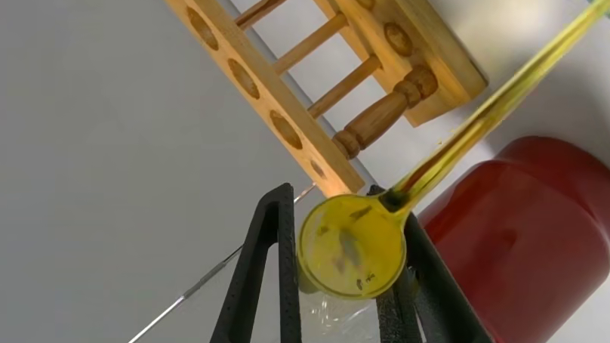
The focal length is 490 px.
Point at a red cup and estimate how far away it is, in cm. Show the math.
Location: (533, 221)
Edges: (473, 167), (586, 298)
Span in the image = √((586 − 473)² + (298 − 167)²) = 173 px
Actual span ≈ 7.4 cm
Depth = focal length × actual span / span in the image = 490 × 7.4 / 173 = 21.0 cm
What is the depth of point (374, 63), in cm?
26.6
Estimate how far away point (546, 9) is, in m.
0.18
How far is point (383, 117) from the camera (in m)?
0.23
